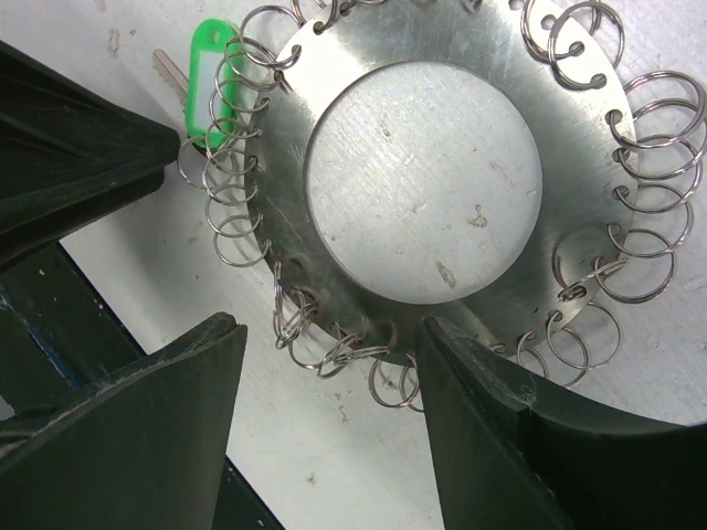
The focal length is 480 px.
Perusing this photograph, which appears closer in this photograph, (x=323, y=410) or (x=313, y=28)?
(x=313, y=28)

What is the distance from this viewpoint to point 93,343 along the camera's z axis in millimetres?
265

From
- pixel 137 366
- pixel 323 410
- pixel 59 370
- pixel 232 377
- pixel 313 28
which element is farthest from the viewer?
pixel 59 370

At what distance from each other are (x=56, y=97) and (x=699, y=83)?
20.1cm

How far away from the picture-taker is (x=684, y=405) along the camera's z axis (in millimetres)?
161

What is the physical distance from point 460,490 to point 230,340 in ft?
0.229

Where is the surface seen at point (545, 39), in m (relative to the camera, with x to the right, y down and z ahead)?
(0.058, -0.069, 0.147)

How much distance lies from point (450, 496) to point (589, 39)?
13.3 centimetres

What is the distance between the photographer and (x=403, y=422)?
0.667 ft

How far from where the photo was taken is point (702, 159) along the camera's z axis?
138mm

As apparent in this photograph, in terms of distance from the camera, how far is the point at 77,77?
0.218 meters

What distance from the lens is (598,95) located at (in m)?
0.146

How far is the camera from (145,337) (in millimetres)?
248

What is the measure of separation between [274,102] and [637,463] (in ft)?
0.562

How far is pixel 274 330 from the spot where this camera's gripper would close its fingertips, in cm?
7.2

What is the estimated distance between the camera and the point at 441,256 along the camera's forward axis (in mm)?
178

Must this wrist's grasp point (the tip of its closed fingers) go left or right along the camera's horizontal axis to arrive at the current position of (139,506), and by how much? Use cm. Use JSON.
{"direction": "left", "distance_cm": 2.5}

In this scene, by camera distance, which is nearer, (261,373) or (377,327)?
(377,327)

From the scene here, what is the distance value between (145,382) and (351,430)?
0.470 feet

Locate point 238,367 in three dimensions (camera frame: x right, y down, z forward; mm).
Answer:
(-36, 31, 146)

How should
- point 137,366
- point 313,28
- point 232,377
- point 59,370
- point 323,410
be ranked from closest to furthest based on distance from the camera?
point 137,366 < point 232,377 < point 313,28 < point 323,410 < point 59,370

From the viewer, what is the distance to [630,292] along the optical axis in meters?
0.158

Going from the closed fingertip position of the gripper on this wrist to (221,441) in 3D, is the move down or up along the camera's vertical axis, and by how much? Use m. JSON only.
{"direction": "down", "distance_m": 0.028}

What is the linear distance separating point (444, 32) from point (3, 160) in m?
0.147

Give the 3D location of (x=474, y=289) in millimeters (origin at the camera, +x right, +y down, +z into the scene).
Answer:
(44, 9, 177)

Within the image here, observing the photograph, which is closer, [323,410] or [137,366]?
[137,366]

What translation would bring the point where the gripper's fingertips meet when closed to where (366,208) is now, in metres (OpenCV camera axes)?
(0.013, -0.040, 0.034)
